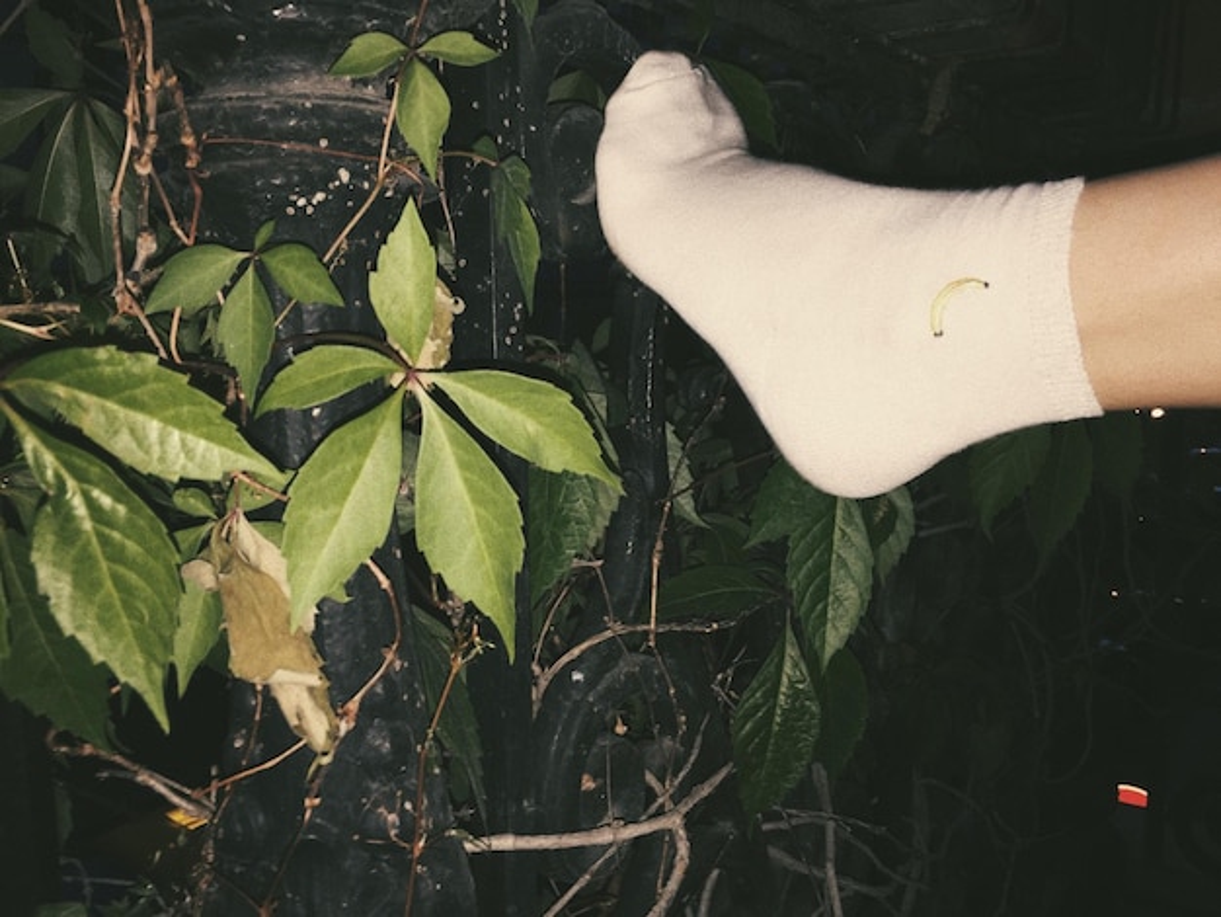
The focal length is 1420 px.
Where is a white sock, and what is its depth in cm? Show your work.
Pixel: (843, 287)
Endpoints: (597, 151), (1101, 412)
Apparent span = sqrt((1101 - 597)^2 + (412 - 151)^2) = 568 px
Real span: about 24.7 cm
Distance from the camera = focal length * real span / apparent span = 1420 * 24.7 / 568 = 61.8 cm
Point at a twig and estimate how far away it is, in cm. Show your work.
Pixel: (601, 832)
Endpoints: (467, 851), (732, 769)
Apparent span = sqrt((732 - 467)^2 + (851 - 769)^2) = 277 px
Real span: about 12.1 cm
Distance from the camera = focal length * real span / apparent span = 1420 * 12.1 / 277 = 62.0 cm
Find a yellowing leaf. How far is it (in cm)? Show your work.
Pixel: (268, 629)
Endpoints: (219, 523), (324, 752)
Apparent span = sqrt((324 - 219)^2 + (752 - 523)^2) = 252 px
Real span: about 8.5 cm
Distance from the camera = focal length * real span / apparent span = 1420 * 8.5 / 252 = 47.9 cm
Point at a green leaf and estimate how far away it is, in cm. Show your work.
Pixel: (102, 566)
Endpoints: (12, 414), (168, 722)
Apparent span = sqrt((168 - 12)^2 + (722 - 414)^2) = 345 px
Real span: about 10.0 cm
Distance from the camera = focal length * real span / apparent span = 1420 * 10.0 / 345 = 41.2 cm
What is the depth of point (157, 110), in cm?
48.7
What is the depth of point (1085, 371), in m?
0.511
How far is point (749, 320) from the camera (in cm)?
64.7
